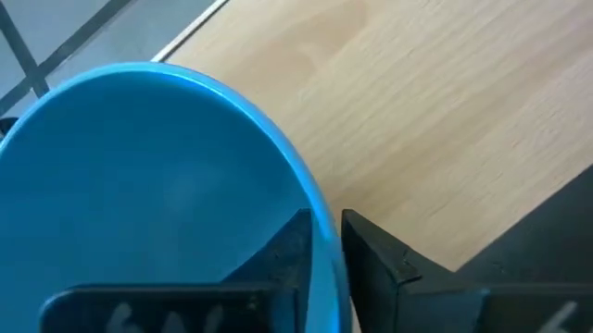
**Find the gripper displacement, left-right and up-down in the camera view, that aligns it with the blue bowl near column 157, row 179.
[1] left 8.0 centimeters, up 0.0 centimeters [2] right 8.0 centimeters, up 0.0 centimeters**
[1]

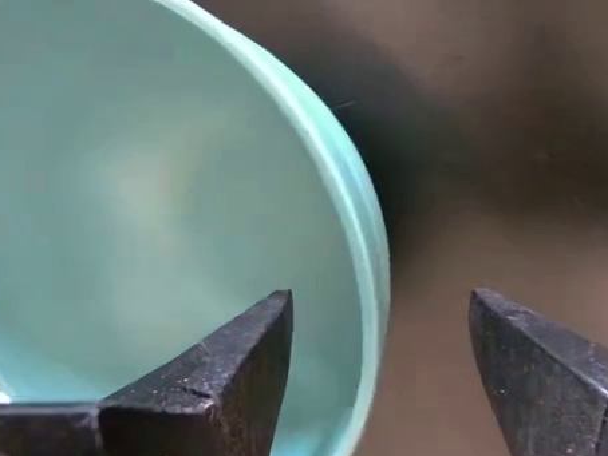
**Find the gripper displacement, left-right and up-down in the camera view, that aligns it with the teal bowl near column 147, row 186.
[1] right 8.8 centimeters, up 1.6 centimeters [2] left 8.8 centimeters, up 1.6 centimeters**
[2]

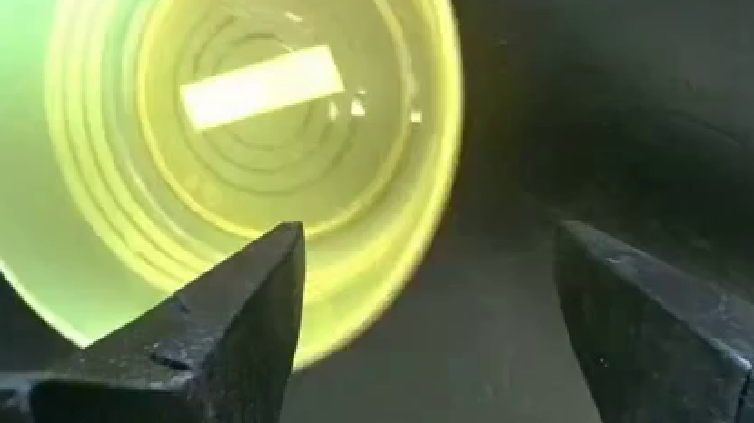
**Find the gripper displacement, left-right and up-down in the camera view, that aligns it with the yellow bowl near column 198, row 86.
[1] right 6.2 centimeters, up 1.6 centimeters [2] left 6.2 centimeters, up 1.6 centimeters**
[2]

